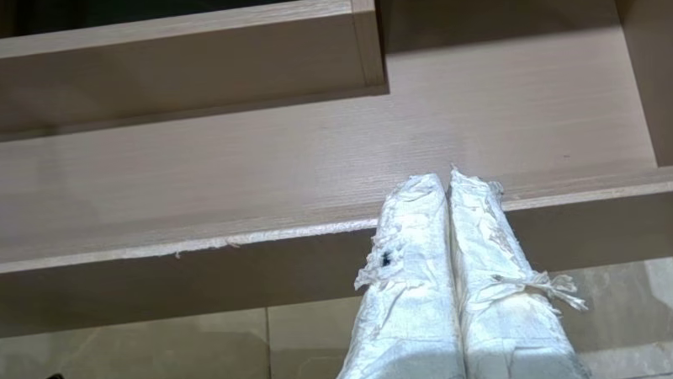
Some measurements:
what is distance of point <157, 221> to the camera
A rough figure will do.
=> 54 cm
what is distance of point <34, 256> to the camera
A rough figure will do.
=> 32 cm
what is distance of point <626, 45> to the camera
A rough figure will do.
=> 51 cm
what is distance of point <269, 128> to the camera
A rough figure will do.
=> 55 cm
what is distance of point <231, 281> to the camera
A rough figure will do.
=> 38 cm
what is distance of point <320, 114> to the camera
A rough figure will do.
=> 54 cm
